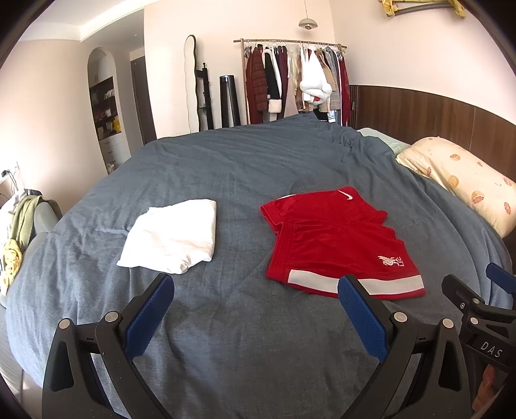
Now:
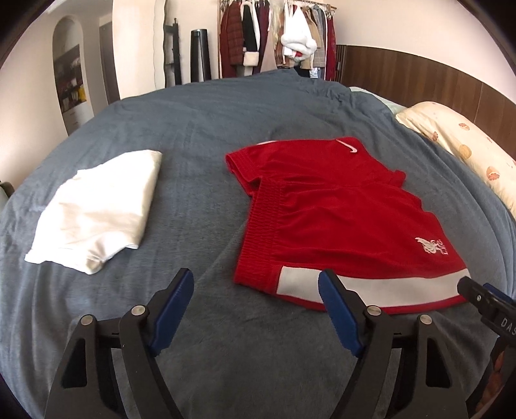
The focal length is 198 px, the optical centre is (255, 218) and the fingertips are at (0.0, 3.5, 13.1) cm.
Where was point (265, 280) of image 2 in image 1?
[282, 276]
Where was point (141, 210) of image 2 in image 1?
[211, 240]
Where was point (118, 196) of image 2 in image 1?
[193, 230]
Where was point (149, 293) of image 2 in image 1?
[220, 283]
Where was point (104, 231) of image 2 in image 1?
[191, 250]
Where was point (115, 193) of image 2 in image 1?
[191, 228]
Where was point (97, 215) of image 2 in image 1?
[181, 241]
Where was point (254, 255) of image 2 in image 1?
[277, 264]
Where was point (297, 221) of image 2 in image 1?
[301, 248]
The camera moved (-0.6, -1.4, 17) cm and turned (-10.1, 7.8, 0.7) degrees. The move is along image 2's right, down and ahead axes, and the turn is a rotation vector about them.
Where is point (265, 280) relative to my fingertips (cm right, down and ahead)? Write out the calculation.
Match in image 1: (282, 276)
Lens distortion: small
Corrected for the turn = (282, 276) rotated by (10.1, -7.8, -0.7) degrees = (255, 239)
Shift in y = 239 − 280 = -41 px
Pixels from centre = 239 − 218 = 21 px
Depth = (focal length × move down − pixels from centre × move ahead) ÷ shift = (198 × (-1.4) − 21 × 17) ÷ (-41) = (-277.2 − 357) ÷ (-41) = -634.2 ÷ (-41) = 15.5 cm
Right of the camera ≈ 0.9 cm
Down from the camera ≈ 5.1 cm
From the fingertips = (right, down, depth) − fingertips = (0.9, 5.1, 15.5) − (0.0, 3.5, 13.1) = (0.9, 1.6, 2.4) cm
Between the fingers? no
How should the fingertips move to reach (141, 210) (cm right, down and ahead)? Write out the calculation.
Match in image 1: (211, 240)
Lens distortion: too large to triangulate
Depth ≈ 20.6 cm
Right of the camera ≈ -13.4 cm
Down from the camera ≈ -0.9 cm
From the fingertips = (right, down, depth) − fingertips = (-13.4, -0.9, 20.6) − (0.0, 3.5, 13.1) = (-13.4, -4.4, 7.5) cm
Between the fingers? no
